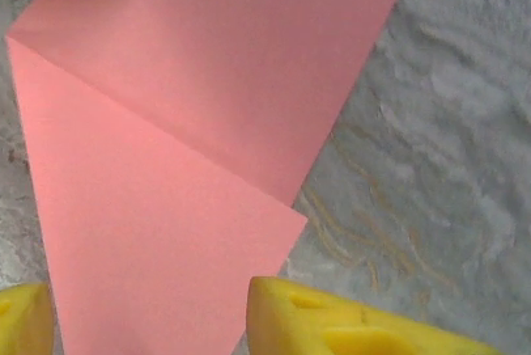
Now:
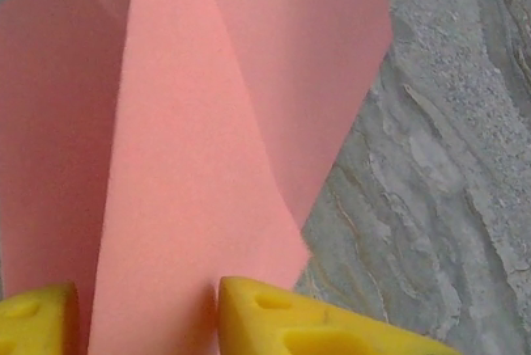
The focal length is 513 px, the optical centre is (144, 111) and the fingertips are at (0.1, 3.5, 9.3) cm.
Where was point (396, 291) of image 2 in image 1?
[425, 224]
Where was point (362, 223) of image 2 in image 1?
[378, 169]
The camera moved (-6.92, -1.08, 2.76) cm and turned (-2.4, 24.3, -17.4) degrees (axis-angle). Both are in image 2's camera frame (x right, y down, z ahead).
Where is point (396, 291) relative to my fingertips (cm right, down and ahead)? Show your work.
In image 1: (425, 224)
Lens distortion: small
Corrected for the turn = (425, 224) rotated by (2.4, -24.3, 17.4) degrees = (149, 229)
Parallax in x = 149 - 396 = -247 px
Pixels from centre = 149 - 144 = 5 px
Depth = (focal length * move right - pixels from centre * move ahead) / parallax = (513 * (-6.92) - 5 * 2.76) / (-247) = (-3549.96 - 13.8) / (-247) = -3563.76 / (-247) = 14.4 cm
Right of the camera = (x - centre x) * depth / focal length = (396 - 144) * 14.4 / 513 = 7.1 cm
Down from the camera = (y - centre y) * depth / focal length = (291 - 111) * 14.4 / 513 = 5.1 cm
Offset = (right, down, depth) - fingertips = (7.1, 5.1, 14.4) - (0.1, 3.5, 9.3) = (7.0, 1.6, 5.1) cm
Between the fingers? no
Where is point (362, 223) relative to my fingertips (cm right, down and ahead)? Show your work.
In image 1: (378, 169)
Lens distortion: small
Corrected for the turn = (378, 169) rotated by (2.4, -24.3, 17.4) degrees = (127, 173)
Parallax in x = 127 - 362 = -235 px
Pixels from centre = 127 - 144 = -17 px
Depth = (focal length * move right - pixels from centre * move ahead) / parallax = (513 * (-6.92) - (-17) * 2.76) / (-235) = (-3549.96 - (-46.92)) / (-235) = -3503.04 / (-235) = 14.9 cm
Right of the camera = (x - centre x) * depth / focal length = (362 - 144) * 14.9 / 513 = 6.3 cm
Down from the camera = (y - centre y) * depth / focal length = (223 - 111) * 14.9 / 513 = 3.3 cm
Offset = (right, down, depth) - fingertips = (6.3, 3.3, 14.9) - (0.1, 3.5, 9.3) = (6.2, -0.2, 5.6) cm
Between the fingers? no
